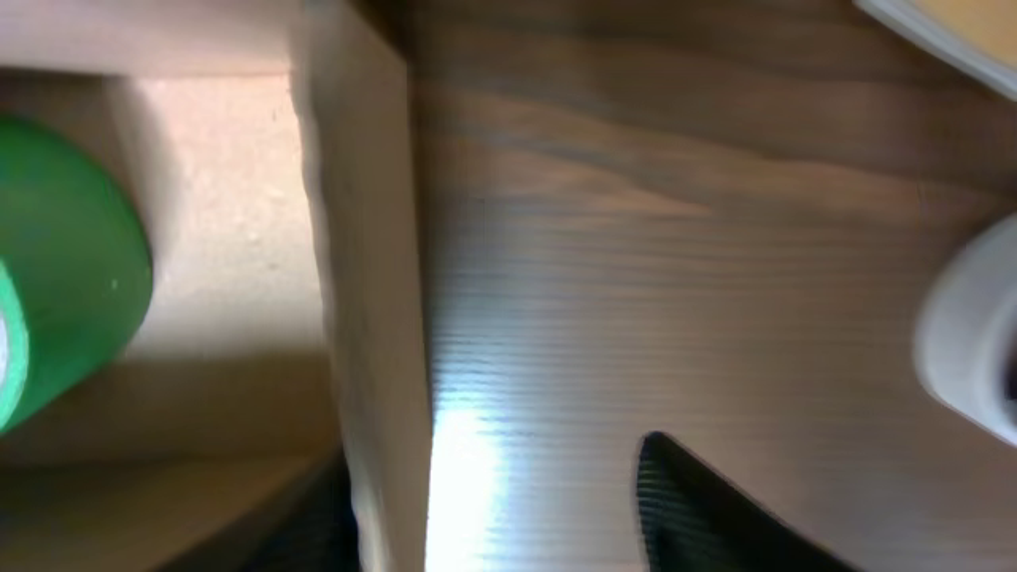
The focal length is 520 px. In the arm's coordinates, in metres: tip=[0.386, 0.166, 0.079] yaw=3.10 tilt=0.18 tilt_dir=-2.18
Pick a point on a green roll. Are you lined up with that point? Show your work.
Green roll: pixel (75, 256)
Where the gripper would land: (479, 314)
Error right in the image ≈ -0.108 m
Error up in the image ≈ 0.030 m
Image right, in the arm's axes = (cos(yaw), sin(yaw)) = (cos(3.10), sin(3.10)) = (-0.999, 0.042)
Image up, in the arm's axes = (-sin(yaw), cos(yaw)) = (-0.042, -0.999)
Move = error right × image right + error up × image up = -0.108 × (-0.999, 0.042) + 0.030 × (-0.042, -0.999) = (0.107, -0.035) m
Target = tip + move = (0.386, 0.166) + (0.107, -0.035) = (0.493, 0.131) m
Distance to move = √(0.107² + (-0.035)²) = 0.113 m
Lined up (within 0.02 m)? 0.113 ≥ 0.02, so no
